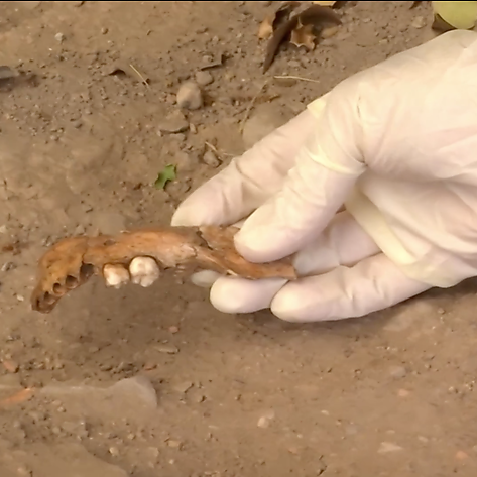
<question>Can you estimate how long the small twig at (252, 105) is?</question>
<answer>0.028 m</answer>
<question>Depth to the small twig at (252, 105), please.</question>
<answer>0.564 m</answer>
